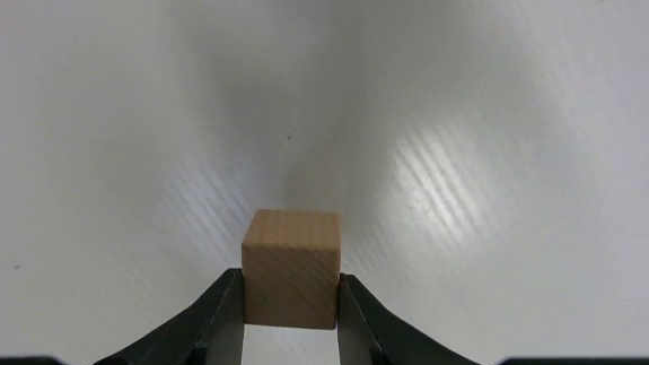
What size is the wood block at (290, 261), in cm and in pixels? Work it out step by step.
True span ~ 3.9 cm
Edges: (287, 325), (293, 211)
Apparent span = sqrt((293 - 287)**2 + (325 - 211)**2) = 114 px
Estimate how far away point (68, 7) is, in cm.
15.6
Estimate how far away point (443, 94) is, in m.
0.154
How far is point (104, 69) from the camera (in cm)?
16.4
